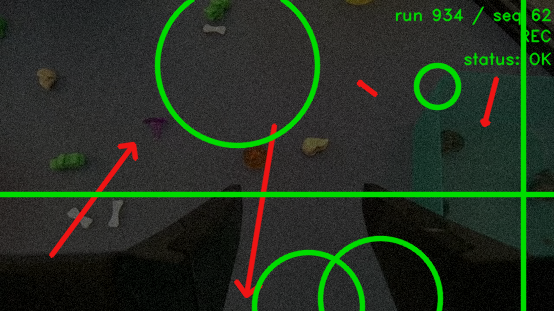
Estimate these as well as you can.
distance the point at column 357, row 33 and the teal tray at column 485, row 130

15.5 centimetres

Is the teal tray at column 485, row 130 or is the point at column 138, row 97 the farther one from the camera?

the point at column 138, row 97

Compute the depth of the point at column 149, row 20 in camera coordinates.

33.0 centimetres

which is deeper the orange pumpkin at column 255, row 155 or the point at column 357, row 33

the point at column 357, row 33

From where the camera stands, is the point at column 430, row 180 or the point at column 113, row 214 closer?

the point at column 430, row 180

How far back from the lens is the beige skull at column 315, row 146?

25.3 centimetres

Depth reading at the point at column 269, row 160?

26.5 centimetres

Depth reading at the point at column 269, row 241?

24.3 centimetres

